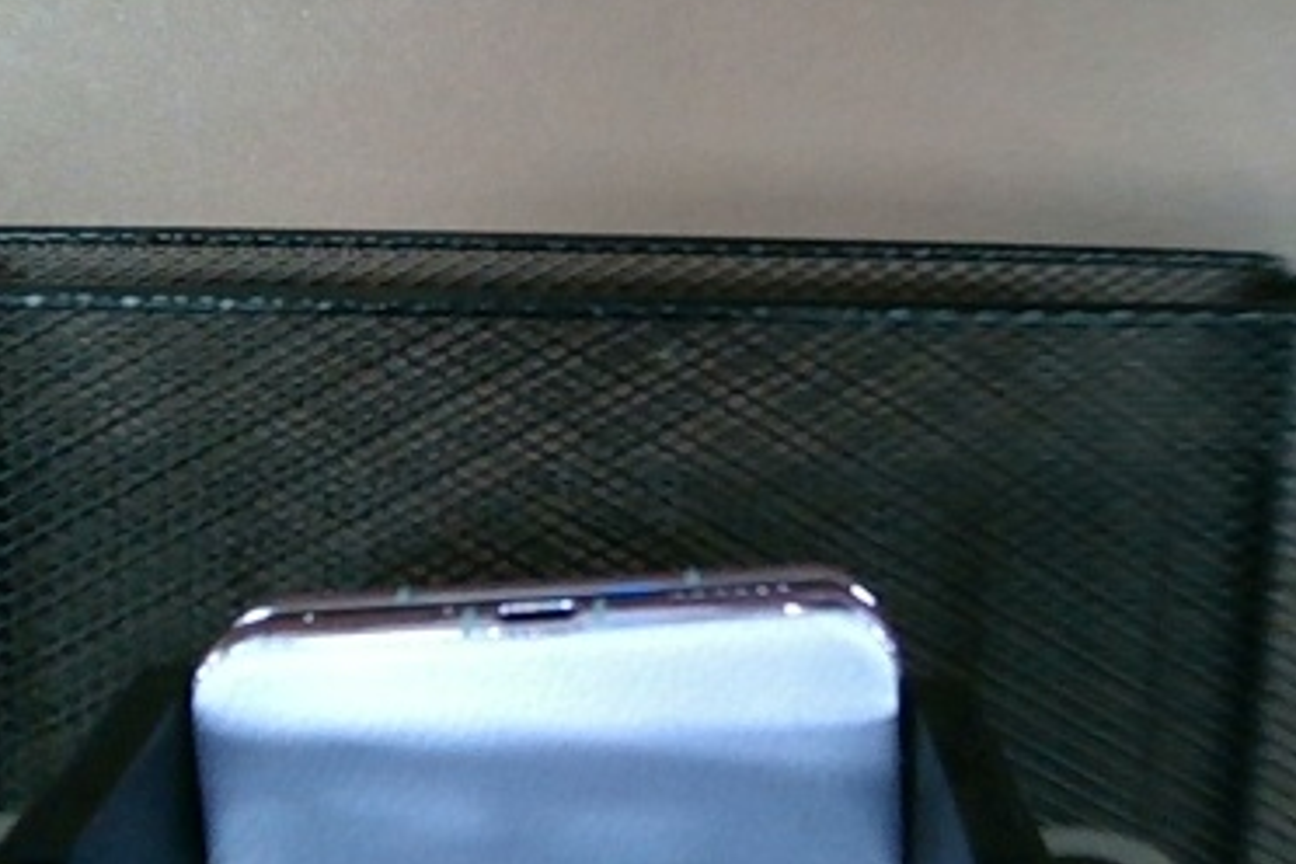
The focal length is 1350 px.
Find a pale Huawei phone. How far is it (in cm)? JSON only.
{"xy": [548, 841], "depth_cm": 13.9}
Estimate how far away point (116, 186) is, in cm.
24.0
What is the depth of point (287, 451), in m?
0.24
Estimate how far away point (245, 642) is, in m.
0.14
